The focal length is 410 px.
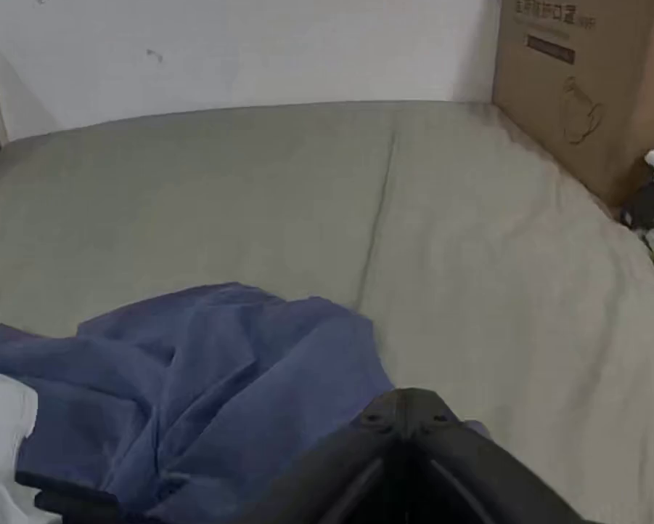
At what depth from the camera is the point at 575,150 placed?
0.655m

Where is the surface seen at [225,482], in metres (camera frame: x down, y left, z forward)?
(0.144, 0.071, 0.245)

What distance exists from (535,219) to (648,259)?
0.578 feet

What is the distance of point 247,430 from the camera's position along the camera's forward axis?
10.65 inches

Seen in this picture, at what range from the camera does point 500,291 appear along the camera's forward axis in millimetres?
425

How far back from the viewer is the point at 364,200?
23.55 inches

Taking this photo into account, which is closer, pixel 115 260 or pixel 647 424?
pixel 647 424

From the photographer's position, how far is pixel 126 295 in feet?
1.487

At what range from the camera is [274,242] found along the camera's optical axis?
52.4cm

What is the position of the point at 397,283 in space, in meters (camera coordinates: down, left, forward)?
(0.024, -0.077, 0.450)

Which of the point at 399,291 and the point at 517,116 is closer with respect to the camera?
the point at 399,291

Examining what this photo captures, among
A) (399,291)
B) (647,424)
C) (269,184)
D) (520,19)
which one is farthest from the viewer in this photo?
(520,19)

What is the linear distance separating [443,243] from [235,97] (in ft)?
2.595

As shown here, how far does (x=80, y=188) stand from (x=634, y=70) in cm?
97.2

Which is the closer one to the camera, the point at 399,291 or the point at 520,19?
the point at 399,291

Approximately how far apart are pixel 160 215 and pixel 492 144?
639 mm

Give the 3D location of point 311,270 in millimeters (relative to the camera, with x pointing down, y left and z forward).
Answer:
(10, 18, 474)

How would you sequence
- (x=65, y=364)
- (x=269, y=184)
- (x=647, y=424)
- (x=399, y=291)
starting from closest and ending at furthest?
(x=647, y=424) < (x=65, y=364) < (x=399, y=291) < (x=269, y=184)

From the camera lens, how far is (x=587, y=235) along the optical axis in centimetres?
50.0

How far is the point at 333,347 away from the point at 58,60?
1177 millimetres

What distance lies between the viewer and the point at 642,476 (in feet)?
0.766

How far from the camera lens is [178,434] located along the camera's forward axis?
274 mm

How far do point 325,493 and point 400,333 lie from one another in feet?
1.075
